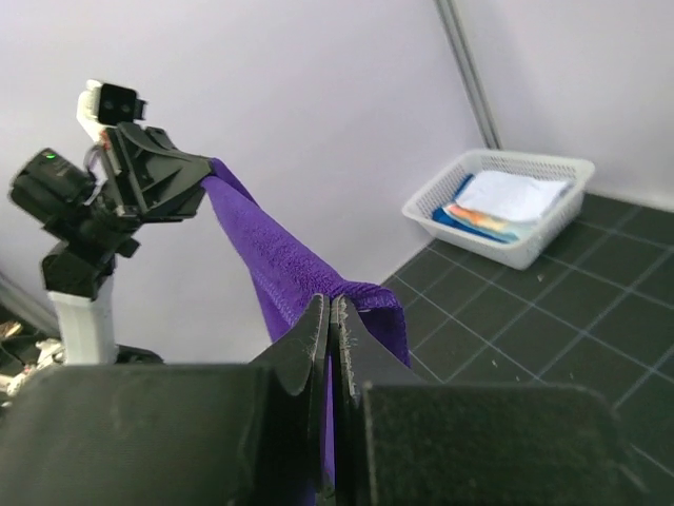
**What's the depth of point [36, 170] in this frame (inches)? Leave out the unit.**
16.1

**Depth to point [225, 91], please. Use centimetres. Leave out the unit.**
76.7

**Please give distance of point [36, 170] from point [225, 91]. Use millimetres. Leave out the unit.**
430

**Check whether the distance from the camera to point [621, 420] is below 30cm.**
nope

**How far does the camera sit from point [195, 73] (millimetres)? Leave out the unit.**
736

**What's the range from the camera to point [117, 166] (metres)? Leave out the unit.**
0.389

